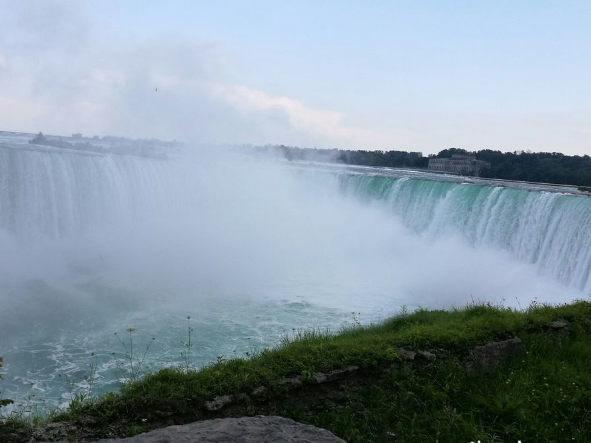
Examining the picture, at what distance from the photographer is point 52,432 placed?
3864 mm

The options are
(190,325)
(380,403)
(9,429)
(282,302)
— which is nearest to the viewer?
(9,429)

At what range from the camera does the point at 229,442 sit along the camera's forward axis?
144 centimetres

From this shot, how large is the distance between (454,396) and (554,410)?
0.83m

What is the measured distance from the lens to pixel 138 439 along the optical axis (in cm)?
144

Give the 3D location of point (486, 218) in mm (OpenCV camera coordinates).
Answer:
(6122, -54, 19147)

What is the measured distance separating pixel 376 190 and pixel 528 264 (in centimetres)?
761

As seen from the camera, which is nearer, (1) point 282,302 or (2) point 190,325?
(2) point 190,325

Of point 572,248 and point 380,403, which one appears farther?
point 572,248

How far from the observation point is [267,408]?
4674mm

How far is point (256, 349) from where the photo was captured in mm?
8880

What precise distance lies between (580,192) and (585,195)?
3.15 metres

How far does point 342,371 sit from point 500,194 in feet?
50.7

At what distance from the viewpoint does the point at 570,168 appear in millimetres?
28942

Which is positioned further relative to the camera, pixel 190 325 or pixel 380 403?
pixel 190 325

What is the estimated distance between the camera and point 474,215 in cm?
1959

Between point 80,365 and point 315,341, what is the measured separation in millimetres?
4542

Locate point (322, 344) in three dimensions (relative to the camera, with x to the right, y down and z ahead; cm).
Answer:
(26, 123, 568)

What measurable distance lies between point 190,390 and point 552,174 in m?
27.8

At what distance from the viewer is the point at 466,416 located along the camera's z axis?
483cm

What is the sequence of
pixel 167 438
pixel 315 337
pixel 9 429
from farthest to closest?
pixel 315 337 > pixel 9 429 > pixel 167 438

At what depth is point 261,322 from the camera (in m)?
11.6

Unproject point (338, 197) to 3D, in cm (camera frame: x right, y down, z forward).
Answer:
(177, -97, 2427)
